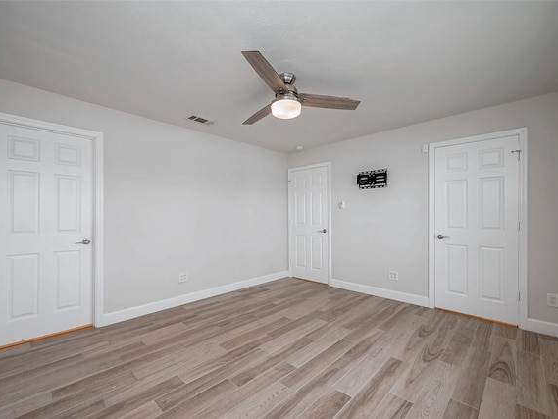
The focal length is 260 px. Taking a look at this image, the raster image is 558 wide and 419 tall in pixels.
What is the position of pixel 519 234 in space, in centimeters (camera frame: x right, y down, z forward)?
(273, 28, 307)

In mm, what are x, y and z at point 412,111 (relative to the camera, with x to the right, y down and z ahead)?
(1653, -1219, 3312)

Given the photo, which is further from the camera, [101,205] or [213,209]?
[213,209]

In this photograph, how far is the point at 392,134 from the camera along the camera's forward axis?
403 cm

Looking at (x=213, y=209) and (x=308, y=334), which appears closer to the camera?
(x=308, y=334)

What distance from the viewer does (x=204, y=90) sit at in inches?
106

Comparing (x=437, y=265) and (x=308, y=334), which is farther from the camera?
(x=437, y=265)

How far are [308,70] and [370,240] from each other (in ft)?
9.51

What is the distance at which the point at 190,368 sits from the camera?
2204 mm

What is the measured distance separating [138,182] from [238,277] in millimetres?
2226

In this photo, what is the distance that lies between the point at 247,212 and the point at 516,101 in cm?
390

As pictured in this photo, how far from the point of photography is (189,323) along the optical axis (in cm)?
310

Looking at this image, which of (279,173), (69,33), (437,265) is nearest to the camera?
(69,33)

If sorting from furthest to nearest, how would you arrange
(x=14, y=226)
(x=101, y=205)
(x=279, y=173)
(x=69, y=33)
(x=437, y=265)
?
(x=279, y=173) > (x=437, y=265) > (x=101, y=205) > (x=14, y=226) > (x=69, y=33)

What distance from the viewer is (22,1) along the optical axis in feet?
5.09

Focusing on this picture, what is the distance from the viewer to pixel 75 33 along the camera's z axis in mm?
1828

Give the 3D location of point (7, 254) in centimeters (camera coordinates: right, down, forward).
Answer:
(-269, 45, 253)

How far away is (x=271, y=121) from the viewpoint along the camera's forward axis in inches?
141

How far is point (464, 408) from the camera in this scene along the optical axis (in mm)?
1789

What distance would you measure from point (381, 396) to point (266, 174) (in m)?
3.89

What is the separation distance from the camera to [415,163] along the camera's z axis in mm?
3826

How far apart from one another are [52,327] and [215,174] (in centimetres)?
273

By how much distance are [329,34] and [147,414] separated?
2844 millimetres
